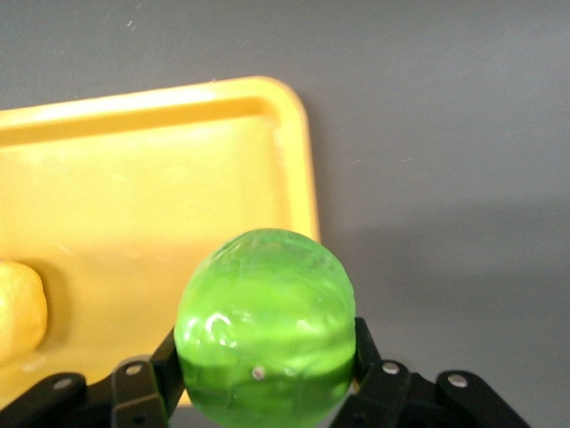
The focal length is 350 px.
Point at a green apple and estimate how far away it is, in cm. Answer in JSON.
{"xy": [264, 328], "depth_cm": 11.0}
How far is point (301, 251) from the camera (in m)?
0.13
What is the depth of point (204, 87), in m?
0.26
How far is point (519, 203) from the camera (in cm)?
28.3
